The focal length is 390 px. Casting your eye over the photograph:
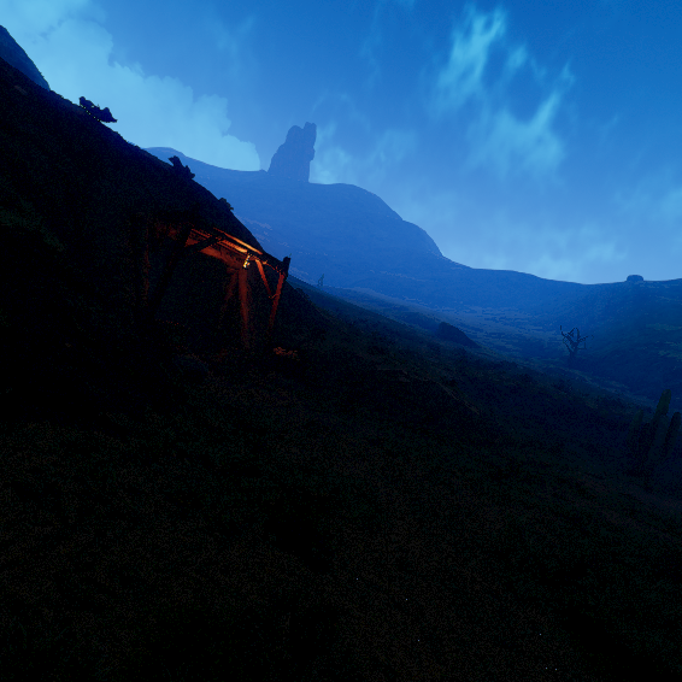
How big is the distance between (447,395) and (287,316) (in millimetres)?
8412

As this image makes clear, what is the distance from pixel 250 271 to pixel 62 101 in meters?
8.79

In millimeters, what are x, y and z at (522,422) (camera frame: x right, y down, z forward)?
(10377, 4648, 22771)

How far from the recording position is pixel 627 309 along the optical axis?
73.3m

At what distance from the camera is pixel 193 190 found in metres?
17.3

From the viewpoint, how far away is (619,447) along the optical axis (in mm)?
23280

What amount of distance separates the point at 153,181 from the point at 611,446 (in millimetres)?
27687

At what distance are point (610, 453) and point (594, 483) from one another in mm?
11619

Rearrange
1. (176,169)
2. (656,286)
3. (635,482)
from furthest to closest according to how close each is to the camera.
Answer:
(656,286)
(176,169)
(635,482)

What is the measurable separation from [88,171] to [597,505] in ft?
57.7

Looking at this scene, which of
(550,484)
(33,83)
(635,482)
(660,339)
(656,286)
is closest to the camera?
(550,484)

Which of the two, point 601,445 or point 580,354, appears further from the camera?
point 580,354

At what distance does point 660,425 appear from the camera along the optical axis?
17352mm

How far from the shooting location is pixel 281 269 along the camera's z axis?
1514 centimetres

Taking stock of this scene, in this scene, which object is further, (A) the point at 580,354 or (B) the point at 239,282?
(A) the point at 580,354

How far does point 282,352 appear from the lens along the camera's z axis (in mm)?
14854

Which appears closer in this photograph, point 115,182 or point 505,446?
point 115,182

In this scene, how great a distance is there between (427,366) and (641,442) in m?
10.5

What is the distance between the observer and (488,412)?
2189cm

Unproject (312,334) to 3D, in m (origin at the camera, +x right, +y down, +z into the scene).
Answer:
(-1.42, -0.35, 18.57)

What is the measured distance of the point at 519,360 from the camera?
185ft

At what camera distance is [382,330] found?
4139 centimetres

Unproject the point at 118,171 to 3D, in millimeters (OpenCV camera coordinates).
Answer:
(-7872, -5984, 13153)
